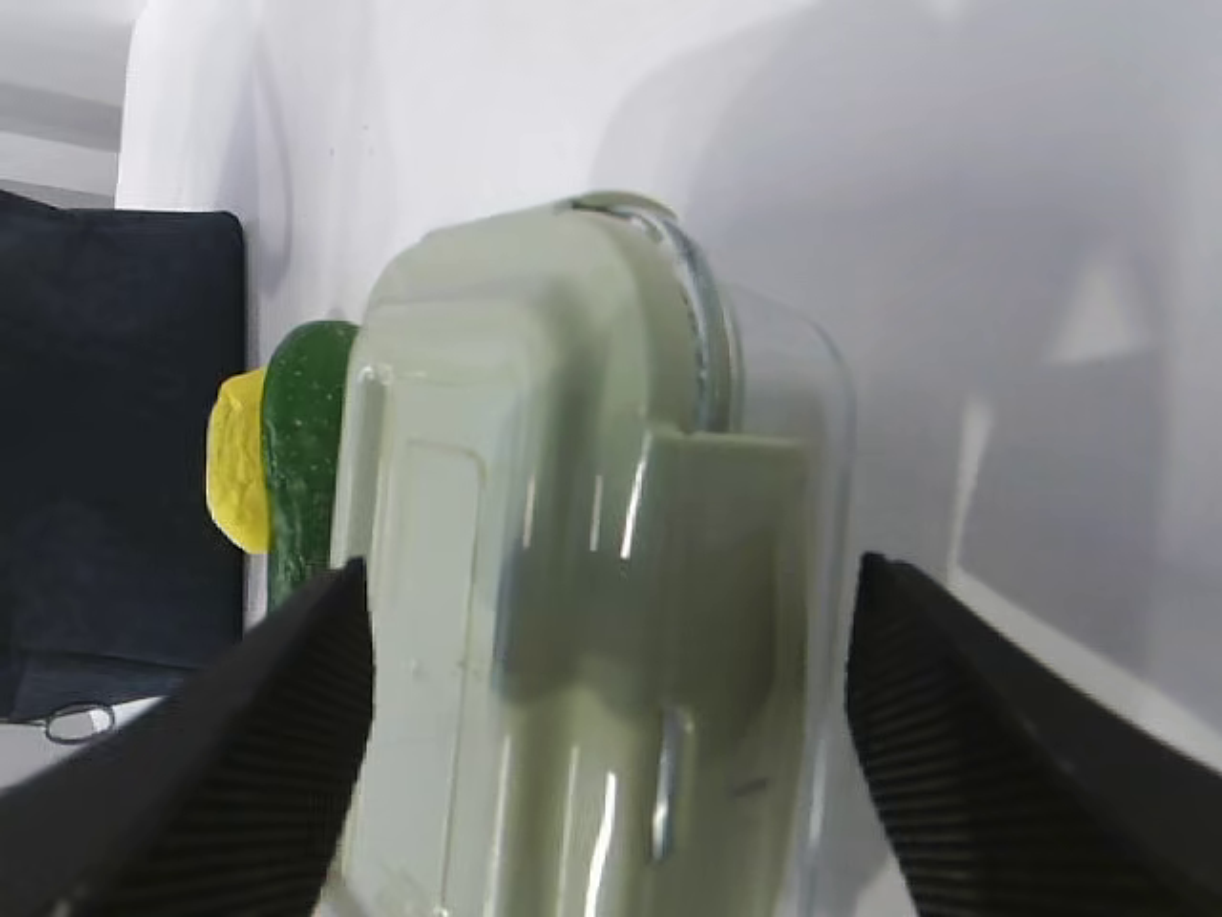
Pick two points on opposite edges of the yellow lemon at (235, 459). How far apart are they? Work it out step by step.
Physical span ≈ 6.1 cm
Endpoints: (233, 378), (239, 546)
Span in the image = √((239 - 233)² + (546 - 378)²) = 168 px
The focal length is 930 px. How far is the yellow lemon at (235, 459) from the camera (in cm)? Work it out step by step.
Distance from the camera = focal length × physical span / span in the image = 930 × 6.1 / 168 = 33.8 cm
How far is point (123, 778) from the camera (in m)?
0.072
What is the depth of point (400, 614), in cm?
16.2
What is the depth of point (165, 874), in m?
0.068
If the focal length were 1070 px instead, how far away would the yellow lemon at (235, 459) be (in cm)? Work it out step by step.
Distance from the camera = focal length × physical span / span in the image = 1070 × 6.1 / 168 = 38.9 cm
